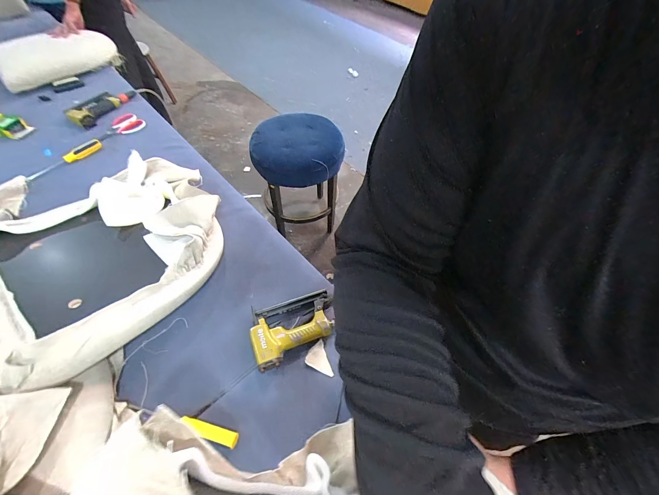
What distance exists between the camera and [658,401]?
8.23 inches

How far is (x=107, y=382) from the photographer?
54.2 centimetres

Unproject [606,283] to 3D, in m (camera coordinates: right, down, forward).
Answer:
(0.182, 0.024, 0.189)

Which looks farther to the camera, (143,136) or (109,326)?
(143,136)

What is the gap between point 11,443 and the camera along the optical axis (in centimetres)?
40.8

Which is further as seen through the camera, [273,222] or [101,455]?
[273,222]

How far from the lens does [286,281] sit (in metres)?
0.733

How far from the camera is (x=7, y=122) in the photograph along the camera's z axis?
1.022 metres

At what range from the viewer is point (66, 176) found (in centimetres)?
96.0

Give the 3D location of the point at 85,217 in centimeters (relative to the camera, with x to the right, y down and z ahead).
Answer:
(-61.0, -7.4, 72.0)

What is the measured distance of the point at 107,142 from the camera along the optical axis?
103.1cm

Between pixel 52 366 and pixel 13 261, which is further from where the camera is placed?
pixel 13 261

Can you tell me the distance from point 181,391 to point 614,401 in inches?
25.28

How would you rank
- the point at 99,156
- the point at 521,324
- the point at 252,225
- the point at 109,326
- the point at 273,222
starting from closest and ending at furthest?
1. the point at 521,324
2. the point at 109,326
3. the point at 252,225
4. the point at 99,156
5. the point at 273,222

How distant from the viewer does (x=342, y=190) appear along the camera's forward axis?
6.450 ft

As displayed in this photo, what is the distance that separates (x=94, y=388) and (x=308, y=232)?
51.70 inches

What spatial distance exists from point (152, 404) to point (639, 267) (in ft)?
2.301

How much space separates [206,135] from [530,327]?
258.7 centimetres

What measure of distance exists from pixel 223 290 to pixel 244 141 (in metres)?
1.951

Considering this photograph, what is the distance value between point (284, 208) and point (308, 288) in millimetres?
1264

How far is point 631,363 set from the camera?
209mm

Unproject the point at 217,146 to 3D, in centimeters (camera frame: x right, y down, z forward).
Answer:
(-86.2, -78.1, 222.6)

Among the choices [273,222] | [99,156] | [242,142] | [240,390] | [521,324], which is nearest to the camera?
[521,324]
